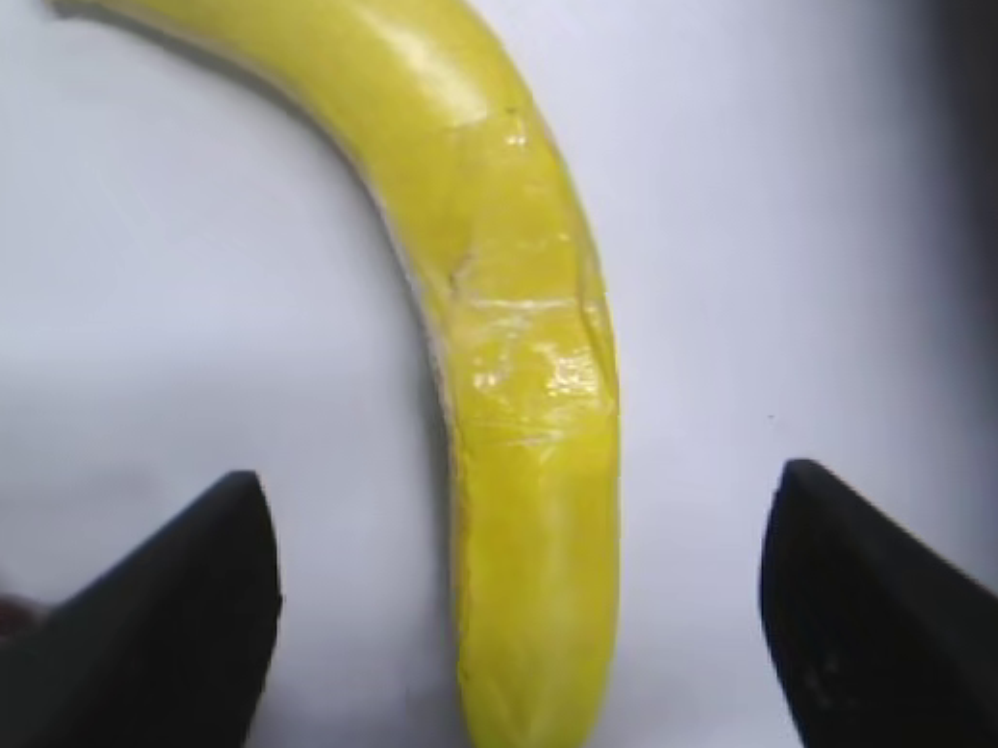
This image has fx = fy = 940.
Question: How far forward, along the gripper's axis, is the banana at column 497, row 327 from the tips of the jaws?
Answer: 0.041m.

